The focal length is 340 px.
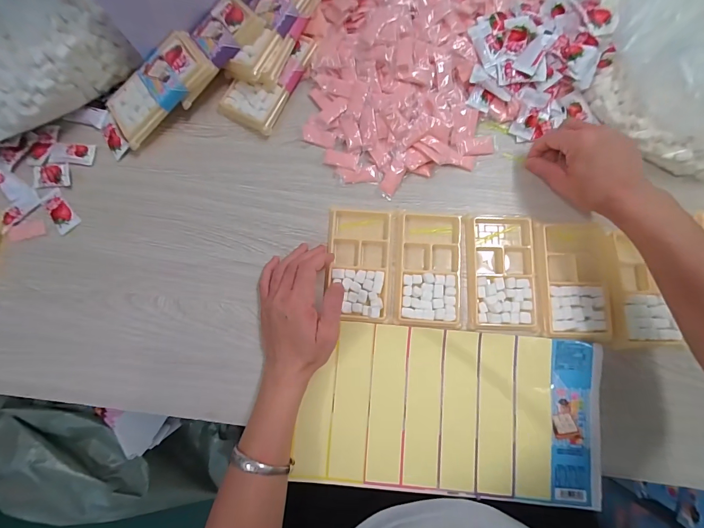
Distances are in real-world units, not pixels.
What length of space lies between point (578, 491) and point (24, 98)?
74.4 centimetres

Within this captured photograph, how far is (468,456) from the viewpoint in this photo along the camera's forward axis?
14.48 inches

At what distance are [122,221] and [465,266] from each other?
42.7 cm

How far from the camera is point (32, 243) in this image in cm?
41.5

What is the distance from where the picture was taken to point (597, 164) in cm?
33.5

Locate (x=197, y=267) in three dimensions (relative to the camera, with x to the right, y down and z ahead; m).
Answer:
(-0.186, 0.004, 0.403)

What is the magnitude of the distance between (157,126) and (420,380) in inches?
17.63

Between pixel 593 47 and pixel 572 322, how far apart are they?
318 mm

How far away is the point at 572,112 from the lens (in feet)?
1.385

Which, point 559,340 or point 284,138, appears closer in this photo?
point 559,340

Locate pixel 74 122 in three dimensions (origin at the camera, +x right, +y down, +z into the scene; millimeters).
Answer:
(-366, -186, 442)

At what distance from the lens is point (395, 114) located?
40.3 cm

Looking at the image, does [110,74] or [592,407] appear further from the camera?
[110,74]

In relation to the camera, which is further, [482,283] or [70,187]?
[70,187]

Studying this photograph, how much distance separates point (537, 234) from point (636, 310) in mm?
133

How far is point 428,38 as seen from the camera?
0.416 m

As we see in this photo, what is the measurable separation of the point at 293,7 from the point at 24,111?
33.2 centimetres

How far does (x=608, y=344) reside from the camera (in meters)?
0.379

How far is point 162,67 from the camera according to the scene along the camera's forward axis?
1.340 feet

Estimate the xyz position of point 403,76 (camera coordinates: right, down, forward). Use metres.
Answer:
(0.062, -0.226, 0.406)

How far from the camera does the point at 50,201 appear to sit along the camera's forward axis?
1.376 ft
